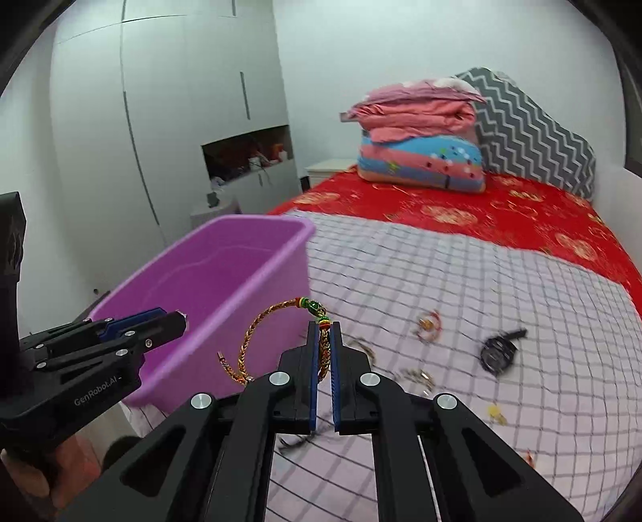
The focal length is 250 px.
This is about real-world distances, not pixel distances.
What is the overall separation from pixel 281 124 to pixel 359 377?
98.09 inches

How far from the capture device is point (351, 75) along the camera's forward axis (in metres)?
1.56

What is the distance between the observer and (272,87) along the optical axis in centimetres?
178.6

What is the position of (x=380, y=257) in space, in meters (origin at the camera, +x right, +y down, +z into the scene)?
(0.146, -0.041, 0.612)

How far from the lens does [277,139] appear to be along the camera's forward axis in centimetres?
226.7

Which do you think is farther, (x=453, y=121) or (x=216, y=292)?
(x=453, y=121)

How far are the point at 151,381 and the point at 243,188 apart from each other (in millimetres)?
2015

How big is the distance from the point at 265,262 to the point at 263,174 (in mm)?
1869

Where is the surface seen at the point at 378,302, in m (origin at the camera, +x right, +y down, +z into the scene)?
(0.112, 0.057, 0.480)

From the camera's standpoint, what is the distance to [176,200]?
4.741 ft

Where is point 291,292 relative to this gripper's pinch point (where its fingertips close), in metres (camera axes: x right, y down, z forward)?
(-0.047, -0.009, 0.235)

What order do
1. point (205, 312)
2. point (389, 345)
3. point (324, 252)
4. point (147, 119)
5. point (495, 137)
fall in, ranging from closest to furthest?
point (389, 345), point (205, 312), point (324, 252), point (147, 119), point (495, 137)

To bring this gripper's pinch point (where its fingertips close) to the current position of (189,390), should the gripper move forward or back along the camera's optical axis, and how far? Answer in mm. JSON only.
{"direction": "forward", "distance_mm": 78}

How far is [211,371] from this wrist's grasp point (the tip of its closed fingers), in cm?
17.6

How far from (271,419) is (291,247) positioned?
26.9 cm

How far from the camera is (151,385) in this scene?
6.32 inches

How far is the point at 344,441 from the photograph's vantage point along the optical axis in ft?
0.89

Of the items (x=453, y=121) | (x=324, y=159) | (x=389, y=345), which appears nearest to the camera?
(x=389, y=345)

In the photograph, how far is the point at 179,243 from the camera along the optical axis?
0.40 metres

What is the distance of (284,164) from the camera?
2251 mm

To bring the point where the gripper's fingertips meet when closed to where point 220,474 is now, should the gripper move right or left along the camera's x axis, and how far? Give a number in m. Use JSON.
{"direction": "left", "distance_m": 0.024}

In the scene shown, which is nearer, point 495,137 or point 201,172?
point 495,137

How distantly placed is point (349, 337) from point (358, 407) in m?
0.36

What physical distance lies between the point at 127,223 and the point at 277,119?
1.60 meters

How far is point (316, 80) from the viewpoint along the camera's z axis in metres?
1.72

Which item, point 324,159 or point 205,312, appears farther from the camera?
point 324,159

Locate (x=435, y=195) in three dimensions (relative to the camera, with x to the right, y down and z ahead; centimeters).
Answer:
(50.3, -34.7, 97.8)
